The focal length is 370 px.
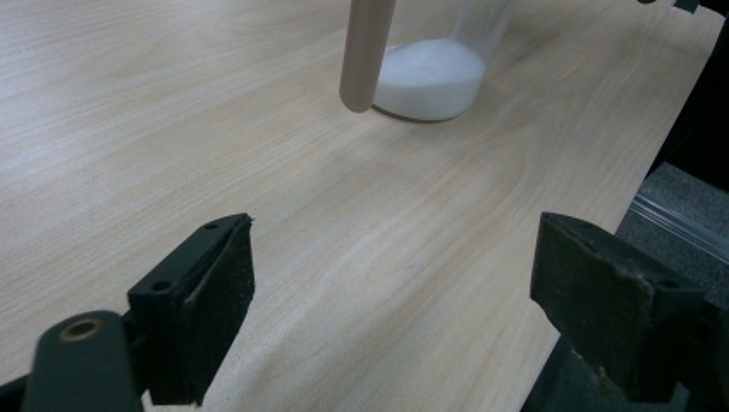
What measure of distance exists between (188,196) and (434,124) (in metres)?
0.13

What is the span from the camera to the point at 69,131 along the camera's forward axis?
173mm

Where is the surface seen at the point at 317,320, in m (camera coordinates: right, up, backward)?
(-0.017, -0.041, -0.133)

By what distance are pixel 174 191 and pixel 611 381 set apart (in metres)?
0.16

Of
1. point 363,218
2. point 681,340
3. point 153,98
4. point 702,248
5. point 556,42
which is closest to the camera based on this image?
point 681,340

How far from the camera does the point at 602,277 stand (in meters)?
0.07

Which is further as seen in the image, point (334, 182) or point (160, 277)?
point (334, 182)

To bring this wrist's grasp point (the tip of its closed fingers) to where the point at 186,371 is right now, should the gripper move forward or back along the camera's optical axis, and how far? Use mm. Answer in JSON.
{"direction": "back", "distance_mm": 49}

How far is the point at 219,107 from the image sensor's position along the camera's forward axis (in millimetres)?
198

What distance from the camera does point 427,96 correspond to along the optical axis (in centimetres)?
20.0

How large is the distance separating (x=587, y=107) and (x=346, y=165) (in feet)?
0.58

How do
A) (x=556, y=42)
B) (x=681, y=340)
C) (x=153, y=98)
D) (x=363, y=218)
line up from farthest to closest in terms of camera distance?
(x=556, y=42)
(x=153, y=98)
(x=363, y=218)
(x=681, y=340)

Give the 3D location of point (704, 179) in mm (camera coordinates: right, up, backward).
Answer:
(1080, 86, -1179)

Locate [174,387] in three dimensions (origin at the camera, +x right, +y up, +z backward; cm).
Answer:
(-3.4, -3.2, -6.5)

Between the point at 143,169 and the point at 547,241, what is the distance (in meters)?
0.16

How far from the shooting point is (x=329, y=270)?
146mm

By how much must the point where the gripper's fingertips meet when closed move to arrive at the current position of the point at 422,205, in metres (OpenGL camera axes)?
(0.017, 0.008, -0.060)

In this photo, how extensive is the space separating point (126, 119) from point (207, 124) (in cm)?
3.8

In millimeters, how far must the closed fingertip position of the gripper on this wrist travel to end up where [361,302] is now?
40

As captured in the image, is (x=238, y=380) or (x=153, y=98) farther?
(x=153, y=98)

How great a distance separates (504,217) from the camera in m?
0.18

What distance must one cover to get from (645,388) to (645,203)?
1399 millimetres

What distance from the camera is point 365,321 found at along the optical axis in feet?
0.44

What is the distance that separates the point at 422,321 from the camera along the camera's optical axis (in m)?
0.14

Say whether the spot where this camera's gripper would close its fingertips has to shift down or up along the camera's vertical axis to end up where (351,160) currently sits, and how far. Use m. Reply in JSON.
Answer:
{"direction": "up", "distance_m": 0.030}

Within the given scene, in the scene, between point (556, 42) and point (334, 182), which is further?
point (556, 42)

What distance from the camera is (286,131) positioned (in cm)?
19.3
